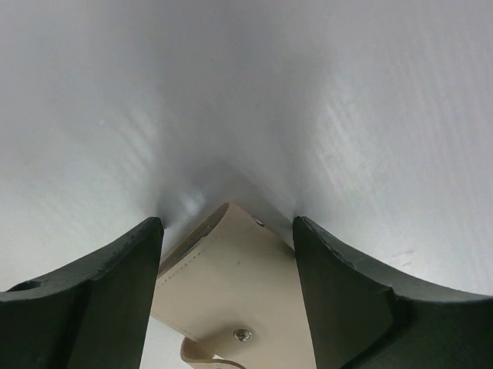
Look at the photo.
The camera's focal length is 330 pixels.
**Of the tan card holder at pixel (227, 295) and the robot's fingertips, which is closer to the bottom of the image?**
The tan card holder at pixel (227, 295).

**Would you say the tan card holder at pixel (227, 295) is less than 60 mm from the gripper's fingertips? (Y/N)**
Y.

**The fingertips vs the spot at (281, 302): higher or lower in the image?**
Higher.

